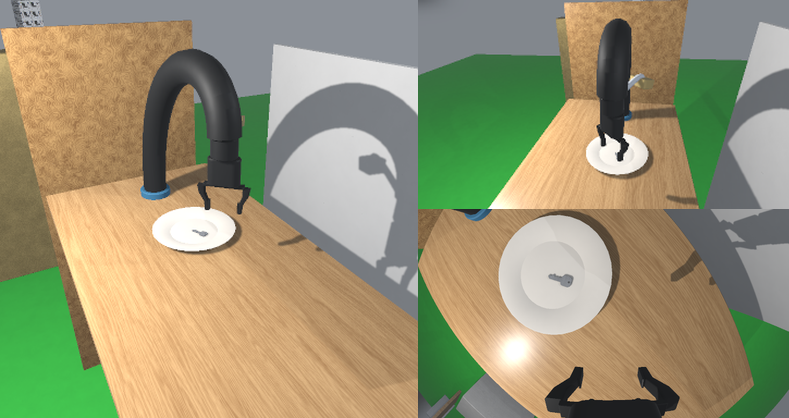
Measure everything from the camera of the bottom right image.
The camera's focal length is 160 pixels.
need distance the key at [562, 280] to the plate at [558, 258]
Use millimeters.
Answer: approx 39 millimeters
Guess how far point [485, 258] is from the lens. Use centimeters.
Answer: About 26.5 centimeters.
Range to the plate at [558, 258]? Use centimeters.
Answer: Its depth is about 26.5 centimeters.
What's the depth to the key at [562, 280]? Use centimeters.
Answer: Depth: 27.1 centimeters.
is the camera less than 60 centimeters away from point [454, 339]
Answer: no
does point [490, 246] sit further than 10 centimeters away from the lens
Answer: yes
